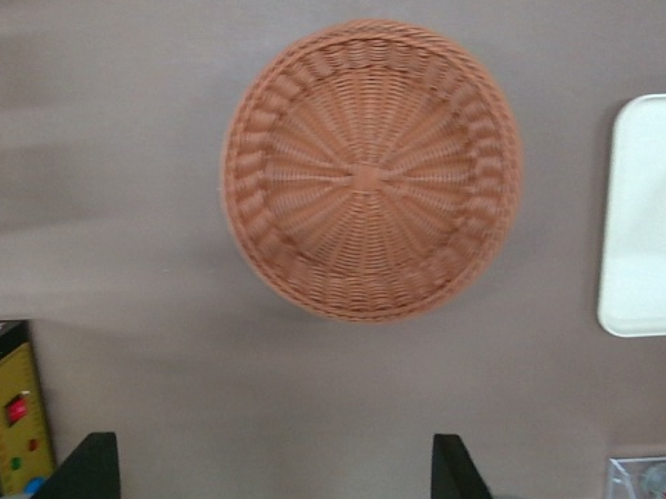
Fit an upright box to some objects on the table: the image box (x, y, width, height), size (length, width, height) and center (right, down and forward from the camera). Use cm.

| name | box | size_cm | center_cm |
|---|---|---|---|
| round wicker basket | [222, 19, 299, 303] | [28.3, 28.3, 5.9] | [3.7, -7.2, 55.6] |

